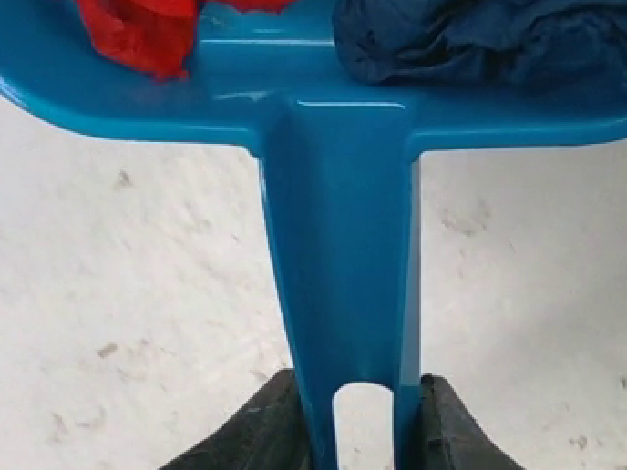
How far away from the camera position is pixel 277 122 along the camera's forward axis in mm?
105

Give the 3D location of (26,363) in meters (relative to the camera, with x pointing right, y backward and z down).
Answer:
(-0.160, -0.457, 0.073)

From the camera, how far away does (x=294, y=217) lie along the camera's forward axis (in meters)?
0.108

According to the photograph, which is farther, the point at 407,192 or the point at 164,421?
the point at 164,421

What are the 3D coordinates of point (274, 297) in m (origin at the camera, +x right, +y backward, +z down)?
(-0.020, -0.417, 0.033)

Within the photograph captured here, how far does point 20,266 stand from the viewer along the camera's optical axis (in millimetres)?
459

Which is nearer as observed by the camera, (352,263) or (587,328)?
(352,263)

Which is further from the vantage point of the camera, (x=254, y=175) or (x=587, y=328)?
(x=254, y=175)

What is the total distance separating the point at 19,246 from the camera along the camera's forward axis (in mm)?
460

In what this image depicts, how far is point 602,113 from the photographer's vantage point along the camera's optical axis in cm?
9.4

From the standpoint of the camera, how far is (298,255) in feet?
0.361

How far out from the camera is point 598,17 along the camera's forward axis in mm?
97

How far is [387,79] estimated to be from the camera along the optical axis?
0.358ft

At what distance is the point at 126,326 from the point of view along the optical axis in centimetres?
44.0

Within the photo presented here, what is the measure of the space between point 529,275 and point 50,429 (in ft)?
0.913

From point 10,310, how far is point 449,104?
1.340 feet

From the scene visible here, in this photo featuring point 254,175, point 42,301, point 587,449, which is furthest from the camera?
point 42,301

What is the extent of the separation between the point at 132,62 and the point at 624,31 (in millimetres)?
68

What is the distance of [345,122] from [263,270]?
317mm

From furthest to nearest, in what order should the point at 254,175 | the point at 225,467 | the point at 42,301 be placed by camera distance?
the point at 42,301 > the point at 254,175 > the point at 225,467

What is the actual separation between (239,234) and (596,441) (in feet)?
0.693

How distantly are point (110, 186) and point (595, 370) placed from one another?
274mm

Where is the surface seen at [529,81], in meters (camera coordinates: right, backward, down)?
(0.029, -0.103, -0.020)
